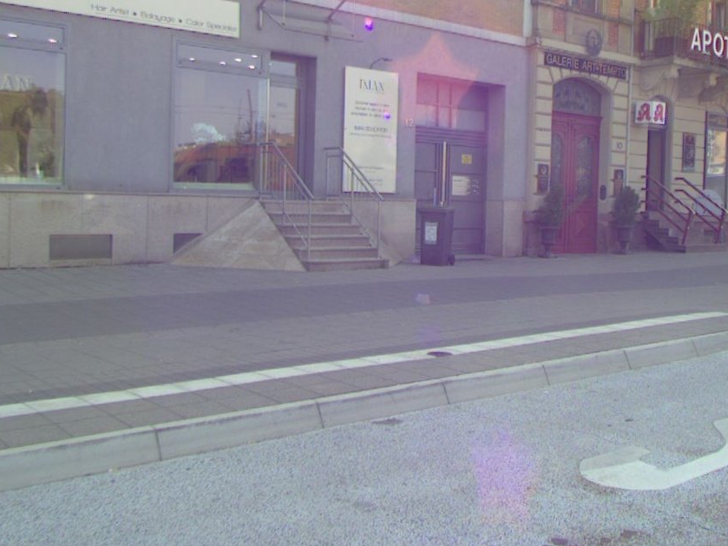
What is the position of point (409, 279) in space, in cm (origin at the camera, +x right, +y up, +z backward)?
(65, -9, -1221)

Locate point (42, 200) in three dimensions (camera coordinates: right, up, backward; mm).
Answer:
(-4581, 1003, -12476)

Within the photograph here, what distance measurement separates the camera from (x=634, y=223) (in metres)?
20.1

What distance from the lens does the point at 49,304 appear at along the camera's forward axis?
907cm

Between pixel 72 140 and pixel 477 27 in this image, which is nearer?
pixel 72 140

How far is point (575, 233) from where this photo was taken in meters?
20.0

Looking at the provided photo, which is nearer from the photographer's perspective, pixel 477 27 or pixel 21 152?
pixel 21 152

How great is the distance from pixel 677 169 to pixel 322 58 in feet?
37.0

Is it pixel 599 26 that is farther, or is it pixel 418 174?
pixel 599 26

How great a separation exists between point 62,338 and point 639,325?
511 cm

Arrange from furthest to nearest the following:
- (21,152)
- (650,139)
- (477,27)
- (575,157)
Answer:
(650,139) > (575,157) > (477,27) > (21,152)

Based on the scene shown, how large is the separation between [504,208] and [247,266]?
23.1 ft

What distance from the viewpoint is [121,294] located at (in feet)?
32.3

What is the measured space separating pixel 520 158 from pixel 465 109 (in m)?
1.61

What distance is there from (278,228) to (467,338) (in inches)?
277

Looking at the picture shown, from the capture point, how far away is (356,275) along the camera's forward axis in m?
12.6

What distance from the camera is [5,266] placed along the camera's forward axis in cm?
1222

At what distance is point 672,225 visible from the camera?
20.6 metres

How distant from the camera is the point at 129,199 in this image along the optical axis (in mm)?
13238

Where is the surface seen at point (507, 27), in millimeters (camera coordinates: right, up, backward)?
(3050, 5024, -17889)

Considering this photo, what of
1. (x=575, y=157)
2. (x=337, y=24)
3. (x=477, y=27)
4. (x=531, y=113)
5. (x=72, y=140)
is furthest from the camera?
(x=575, y=157)

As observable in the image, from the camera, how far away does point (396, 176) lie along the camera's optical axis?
16.3 meters

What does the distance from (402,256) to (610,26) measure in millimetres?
8176
